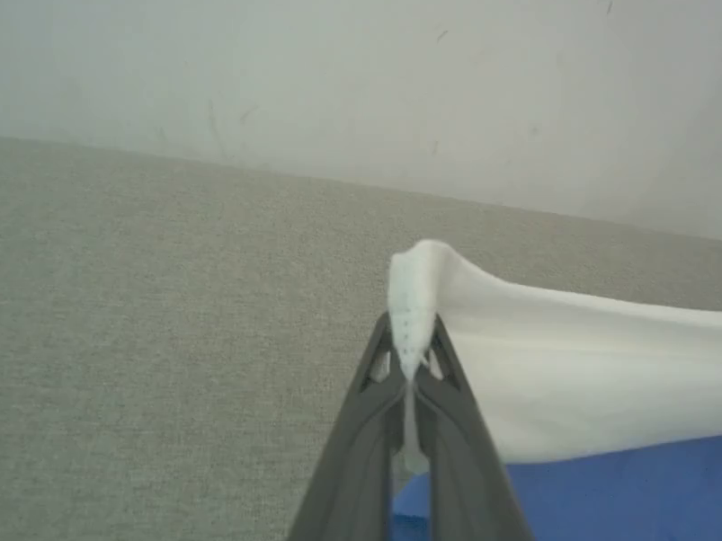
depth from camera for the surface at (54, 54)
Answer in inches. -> It's about 19.7 inches away.
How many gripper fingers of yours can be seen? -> Two of my gripper fingers can be seen.
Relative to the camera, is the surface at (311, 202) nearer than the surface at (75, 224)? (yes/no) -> no
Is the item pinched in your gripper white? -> Yes, it is white.
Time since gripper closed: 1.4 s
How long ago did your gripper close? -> 1.4 s ago
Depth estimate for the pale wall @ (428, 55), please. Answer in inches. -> Approximately 19.7 inches.
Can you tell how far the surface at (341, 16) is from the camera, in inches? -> I'd say 18.7 inches.
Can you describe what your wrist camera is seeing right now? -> My dark gripper is closed around the corner of a white, cloth-like item, with something blue beneath it. Behind them is a grey, fabric-like surface, with a pale, marked surface along the top of the view.
